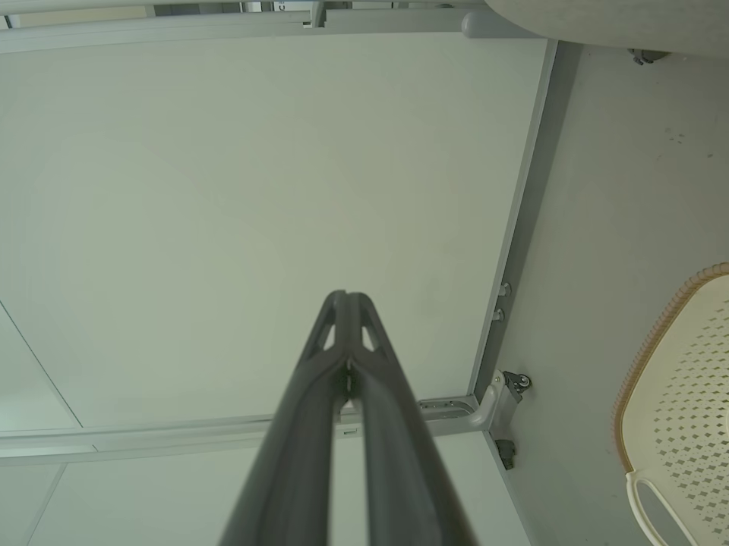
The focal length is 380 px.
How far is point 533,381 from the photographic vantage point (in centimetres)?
92.8

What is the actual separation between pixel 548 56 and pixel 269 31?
490 mm

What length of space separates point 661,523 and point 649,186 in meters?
0.517

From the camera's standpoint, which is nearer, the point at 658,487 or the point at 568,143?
the point at 658,487

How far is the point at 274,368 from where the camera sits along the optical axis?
988mm

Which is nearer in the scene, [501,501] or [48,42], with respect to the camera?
[48,42]

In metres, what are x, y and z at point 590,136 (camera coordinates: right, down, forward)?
(0.400, -0.242, 0.685)

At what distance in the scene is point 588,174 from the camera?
0.699 metres

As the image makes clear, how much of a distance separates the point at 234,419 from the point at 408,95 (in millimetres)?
962

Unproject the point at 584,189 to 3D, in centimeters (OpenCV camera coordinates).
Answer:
(40.3, -15.5, 71.3)

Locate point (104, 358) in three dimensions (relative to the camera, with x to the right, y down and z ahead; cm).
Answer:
(-66.7, 22.0, 89.8)

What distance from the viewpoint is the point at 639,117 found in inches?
22.86

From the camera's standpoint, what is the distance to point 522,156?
0.769m

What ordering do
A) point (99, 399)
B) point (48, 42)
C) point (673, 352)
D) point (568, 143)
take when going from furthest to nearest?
1. point (99, 399)
2. point (568, 143)
3. point (48, 42)
4. point (673, 352)

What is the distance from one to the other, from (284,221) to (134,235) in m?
0.315

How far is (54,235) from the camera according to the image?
0.712 meters

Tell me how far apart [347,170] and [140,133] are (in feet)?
1.277

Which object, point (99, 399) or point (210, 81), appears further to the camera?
point (99, 399)

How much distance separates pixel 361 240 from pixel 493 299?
38.0cm

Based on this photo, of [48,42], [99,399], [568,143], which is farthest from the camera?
[99,399]

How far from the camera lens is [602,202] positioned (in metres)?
0.672

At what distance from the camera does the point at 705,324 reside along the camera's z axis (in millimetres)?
396

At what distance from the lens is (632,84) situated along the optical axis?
0.586m
